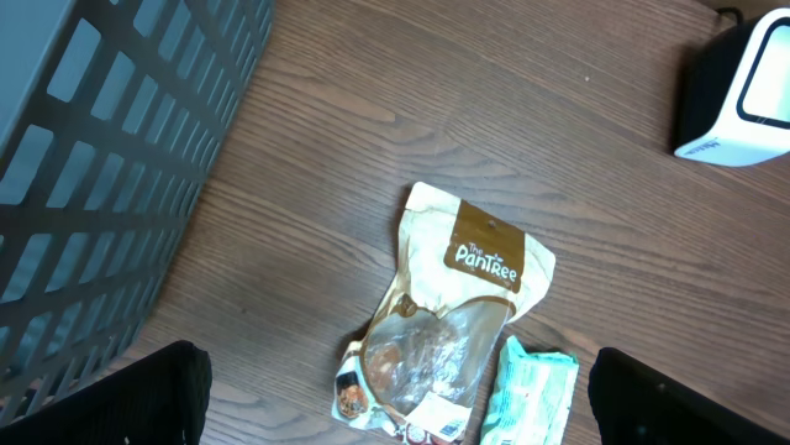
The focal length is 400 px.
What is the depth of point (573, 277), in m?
0.40
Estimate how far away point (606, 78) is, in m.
0.41
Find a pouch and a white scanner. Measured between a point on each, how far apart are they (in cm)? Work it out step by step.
Pouch: at (451, 308), depth ~ 34.0 cm
White scanner: at (741, 92), depth ~ 35.0 cm
Offset across the image ~ 31.9 cm
Depth offset = 35.0 - 34.0 = 1.0 cm
Straight-line distance = sqrt(offset across the image**2 + depth offset**2) = sqrt(31.9**2 + 1.0**2) = 31.9 cm
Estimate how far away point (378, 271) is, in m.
0.37
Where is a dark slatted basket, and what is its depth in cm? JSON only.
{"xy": [111, 161], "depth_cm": 18.0}
